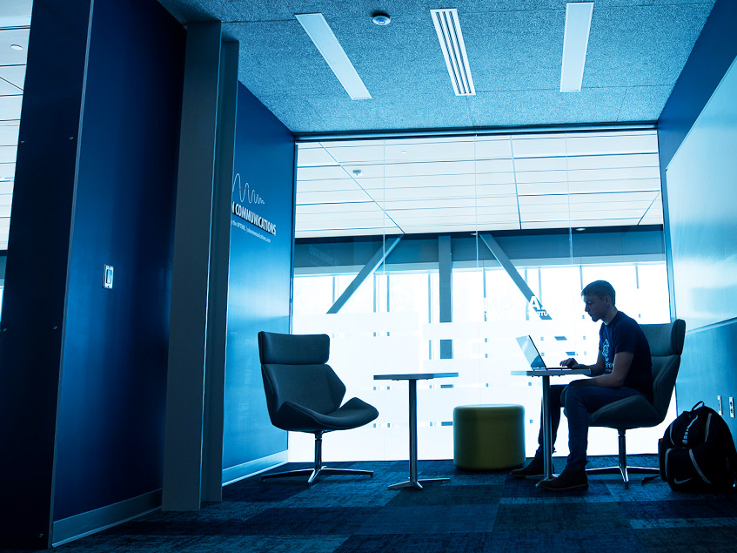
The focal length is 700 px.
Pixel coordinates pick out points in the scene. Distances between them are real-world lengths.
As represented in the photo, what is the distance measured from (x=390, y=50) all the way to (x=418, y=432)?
322cm

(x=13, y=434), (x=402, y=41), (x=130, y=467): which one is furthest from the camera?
(x=402, y=41)

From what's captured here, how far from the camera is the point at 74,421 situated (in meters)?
3.62

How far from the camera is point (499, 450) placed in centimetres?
527

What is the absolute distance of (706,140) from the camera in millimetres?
4540

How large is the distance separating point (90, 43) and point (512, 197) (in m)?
4.09

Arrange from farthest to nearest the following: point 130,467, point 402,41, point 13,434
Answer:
point 402,41
point 130,467
point 13,434

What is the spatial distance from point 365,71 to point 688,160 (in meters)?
2.58

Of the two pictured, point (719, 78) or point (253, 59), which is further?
point (253, 59)

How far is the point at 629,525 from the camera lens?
318 centimetres

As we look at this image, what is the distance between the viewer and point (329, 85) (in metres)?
5.66

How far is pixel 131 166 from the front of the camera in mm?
4220

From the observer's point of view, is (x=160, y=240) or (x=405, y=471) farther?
(x=405, y=471)

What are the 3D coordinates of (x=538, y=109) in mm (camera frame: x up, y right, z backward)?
(1478, 1500, -6023)

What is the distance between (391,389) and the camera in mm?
6276

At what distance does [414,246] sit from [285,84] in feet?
6.20

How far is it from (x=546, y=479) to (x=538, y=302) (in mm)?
2193

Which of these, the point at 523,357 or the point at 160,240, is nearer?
the point at 160,240

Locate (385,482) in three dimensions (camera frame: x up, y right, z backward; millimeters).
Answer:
(-1437, 125, -4950)

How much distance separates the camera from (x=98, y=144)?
12.7 feet

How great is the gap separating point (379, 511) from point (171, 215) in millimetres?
2313

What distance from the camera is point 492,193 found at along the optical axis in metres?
6.76

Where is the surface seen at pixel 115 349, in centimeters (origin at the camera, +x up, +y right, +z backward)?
(-40, -136, -401)
